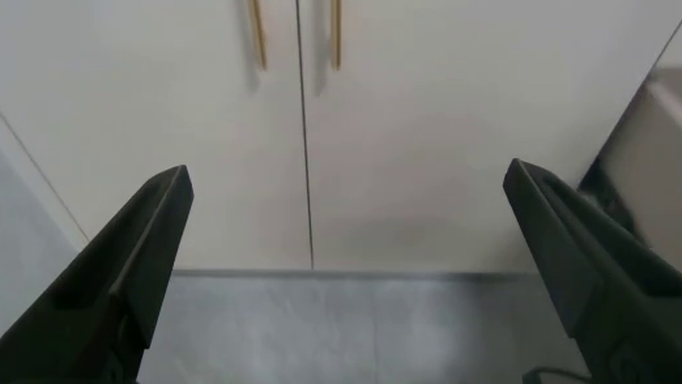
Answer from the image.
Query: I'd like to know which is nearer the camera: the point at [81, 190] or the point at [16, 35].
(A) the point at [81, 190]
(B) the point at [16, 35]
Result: (B)
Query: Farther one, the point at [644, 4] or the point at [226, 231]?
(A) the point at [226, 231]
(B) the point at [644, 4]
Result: (A)
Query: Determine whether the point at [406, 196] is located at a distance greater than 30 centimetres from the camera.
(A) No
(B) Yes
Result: (B)
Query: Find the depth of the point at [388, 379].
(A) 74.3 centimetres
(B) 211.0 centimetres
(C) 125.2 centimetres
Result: (A)
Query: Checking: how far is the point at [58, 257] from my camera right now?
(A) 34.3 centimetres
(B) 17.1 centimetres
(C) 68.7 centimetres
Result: (C)
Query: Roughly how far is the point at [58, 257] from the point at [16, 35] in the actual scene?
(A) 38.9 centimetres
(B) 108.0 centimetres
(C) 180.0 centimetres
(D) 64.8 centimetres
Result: (A)
